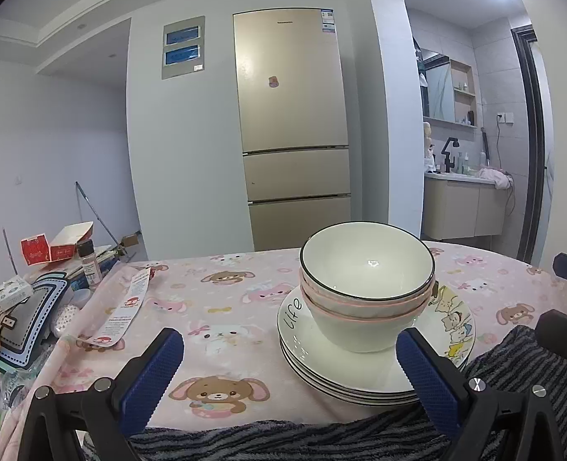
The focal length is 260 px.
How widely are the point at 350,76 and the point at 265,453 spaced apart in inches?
78.04

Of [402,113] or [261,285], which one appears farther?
[402,113]

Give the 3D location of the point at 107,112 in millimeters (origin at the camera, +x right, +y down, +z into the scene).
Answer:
(-2415, -1688, 2631)

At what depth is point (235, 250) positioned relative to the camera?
190.2cm

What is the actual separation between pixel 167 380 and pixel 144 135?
77.25 inches

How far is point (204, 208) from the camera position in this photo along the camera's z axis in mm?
1794

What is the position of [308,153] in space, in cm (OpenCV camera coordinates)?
(12.1, -37.7, 121.3)

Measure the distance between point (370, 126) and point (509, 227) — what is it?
1406 mm

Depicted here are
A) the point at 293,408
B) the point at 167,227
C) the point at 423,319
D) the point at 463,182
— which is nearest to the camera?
the point at 293,408

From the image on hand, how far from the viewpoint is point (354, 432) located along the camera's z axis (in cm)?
13.1

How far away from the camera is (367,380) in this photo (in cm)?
17.9

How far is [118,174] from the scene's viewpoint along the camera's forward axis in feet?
9.894

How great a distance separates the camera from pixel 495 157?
147.3 centimetres

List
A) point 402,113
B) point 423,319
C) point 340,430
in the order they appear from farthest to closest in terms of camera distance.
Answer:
1. point 402,113
2. point 423,319
3. point 340,430

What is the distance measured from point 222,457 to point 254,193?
1198 mm

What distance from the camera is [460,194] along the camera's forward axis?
53.02 inches

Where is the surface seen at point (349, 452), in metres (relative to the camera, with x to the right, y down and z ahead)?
(0.043, 0.144, 0.116)

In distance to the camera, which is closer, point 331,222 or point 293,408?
point 293,408

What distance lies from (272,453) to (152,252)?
203.6cm

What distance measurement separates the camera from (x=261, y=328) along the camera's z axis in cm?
30.1

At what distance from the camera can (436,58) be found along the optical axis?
1.459 m

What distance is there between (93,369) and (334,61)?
142.6 cm
